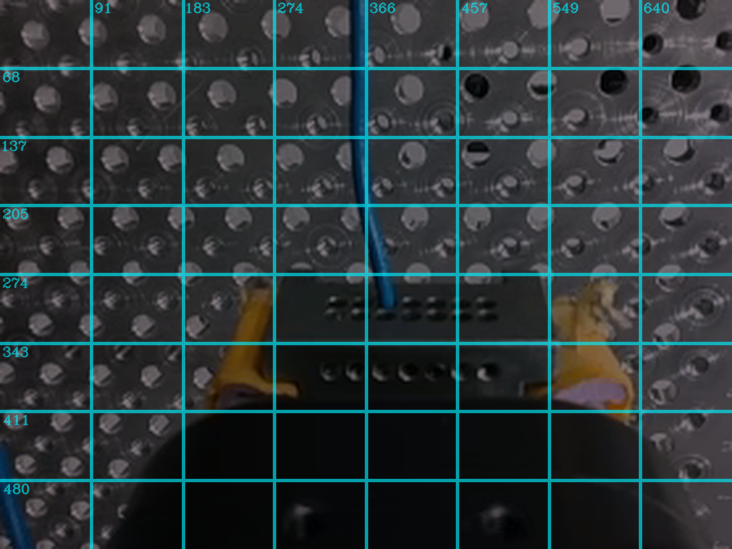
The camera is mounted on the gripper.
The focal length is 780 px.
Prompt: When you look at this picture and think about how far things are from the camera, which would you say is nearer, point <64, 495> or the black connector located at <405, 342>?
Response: black connector located at <405, 342>

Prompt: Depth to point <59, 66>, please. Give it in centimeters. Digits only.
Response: 26.1

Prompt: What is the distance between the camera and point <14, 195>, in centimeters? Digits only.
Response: 28.1

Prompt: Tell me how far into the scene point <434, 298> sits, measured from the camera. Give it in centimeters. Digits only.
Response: 12.7

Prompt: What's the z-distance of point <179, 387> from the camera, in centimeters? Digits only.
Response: 29.4

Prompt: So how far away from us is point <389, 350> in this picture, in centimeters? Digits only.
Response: 11.8

